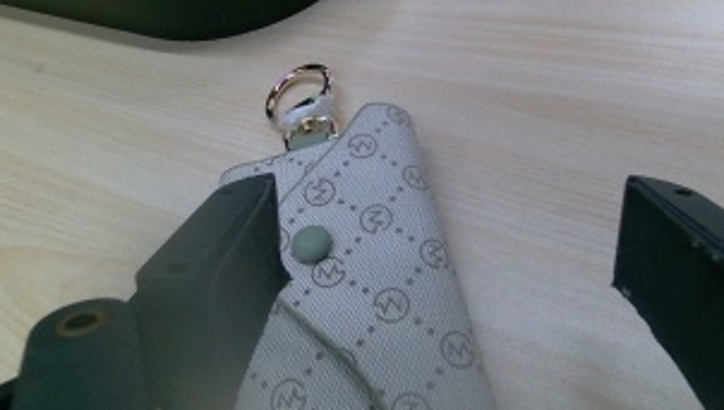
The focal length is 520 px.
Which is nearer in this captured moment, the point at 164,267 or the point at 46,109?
the point at 164,267

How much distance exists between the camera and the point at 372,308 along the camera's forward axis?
0.124 metres

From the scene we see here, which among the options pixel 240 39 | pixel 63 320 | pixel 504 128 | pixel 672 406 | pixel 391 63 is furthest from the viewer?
pixel 240 39

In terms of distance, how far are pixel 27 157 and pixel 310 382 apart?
169mm

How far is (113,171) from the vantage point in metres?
0.206

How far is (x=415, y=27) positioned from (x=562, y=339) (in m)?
0.132

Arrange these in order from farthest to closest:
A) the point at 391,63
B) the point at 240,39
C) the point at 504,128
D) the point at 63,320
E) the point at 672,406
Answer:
the point at 240,39
the point at 391,63
the point at 504,128
the point at 672,406
the point at 63,320

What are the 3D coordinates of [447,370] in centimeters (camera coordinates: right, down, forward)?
(1.9, 3.6, 11.6)

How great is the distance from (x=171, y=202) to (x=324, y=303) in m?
0.091

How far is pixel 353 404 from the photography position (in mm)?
121

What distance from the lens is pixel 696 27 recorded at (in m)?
0.174

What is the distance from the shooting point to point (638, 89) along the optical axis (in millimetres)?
167

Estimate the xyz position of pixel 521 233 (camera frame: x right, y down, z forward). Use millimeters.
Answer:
(48, 9, 154)

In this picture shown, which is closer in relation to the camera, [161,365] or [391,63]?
[161,365]

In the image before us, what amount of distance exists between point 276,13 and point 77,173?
103mm

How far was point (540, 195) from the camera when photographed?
0.158 m

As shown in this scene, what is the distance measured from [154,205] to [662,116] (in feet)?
0.580

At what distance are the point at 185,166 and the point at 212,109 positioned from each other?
2.7 cm

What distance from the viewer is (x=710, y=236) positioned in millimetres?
71

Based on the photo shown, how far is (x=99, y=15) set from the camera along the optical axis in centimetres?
24.6

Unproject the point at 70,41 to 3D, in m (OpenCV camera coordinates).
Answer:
(-0.139, -0.079, 0.256)

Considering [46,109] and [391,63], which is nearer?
[391,63]

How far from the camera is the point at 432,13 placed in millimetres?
208
